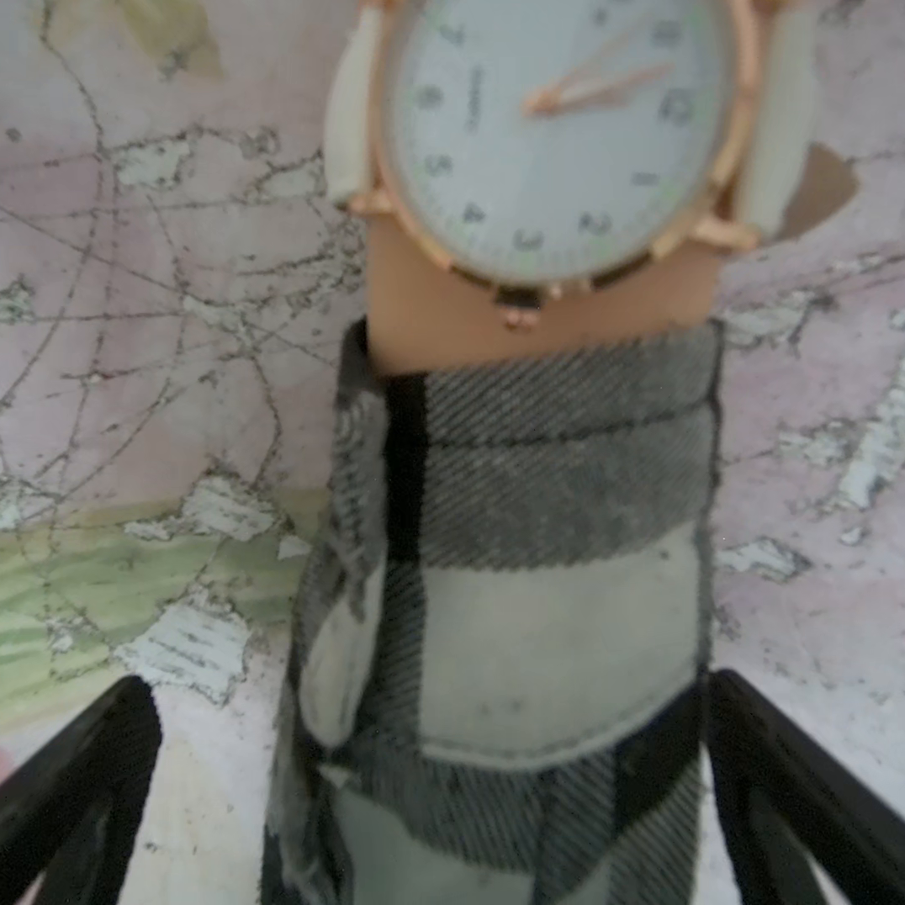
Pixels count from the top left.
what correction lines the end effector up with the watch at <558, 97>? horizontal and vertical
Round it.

right: 1 centimeter and up: 9 centimeters

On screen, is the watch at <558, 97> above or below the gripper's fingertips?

above

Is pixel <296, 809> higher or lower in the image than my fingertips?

lower

